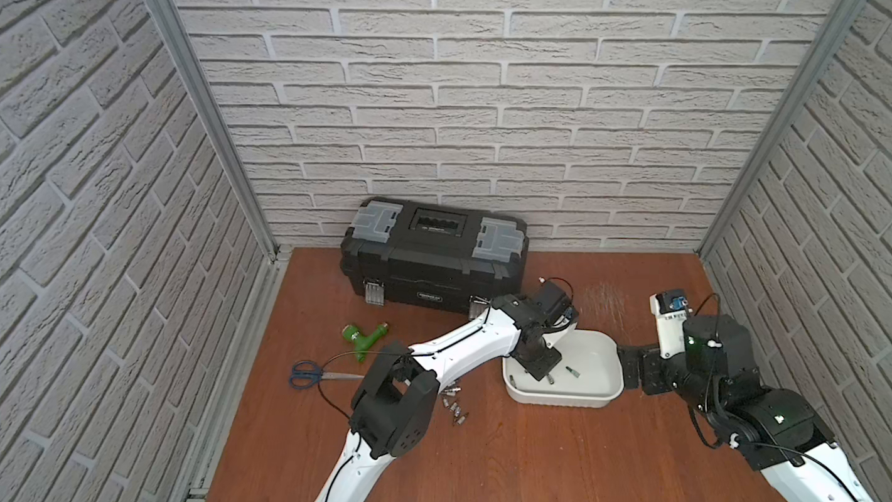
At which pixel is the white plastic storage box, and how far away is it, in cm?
(589, 373), 98.4 cm
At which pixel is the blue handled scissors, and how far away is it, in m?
(304, 374), 0.987 m
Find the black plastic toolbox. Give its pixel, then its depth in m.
(398, 253), 0.982 m
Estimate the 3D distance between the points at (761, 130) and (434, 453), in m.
0.972
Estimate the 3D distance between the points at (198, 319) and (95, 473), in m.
0.339
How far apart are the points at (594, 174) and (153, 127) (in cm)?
90.1
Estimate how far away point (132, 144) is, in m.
0.741
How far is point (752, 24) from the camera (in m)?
0.829
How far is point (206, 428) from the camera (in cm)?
96.4
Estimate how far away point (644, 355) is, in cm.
63.1
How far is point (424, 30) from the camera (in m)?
0.836
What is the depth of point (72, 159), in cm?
62.4
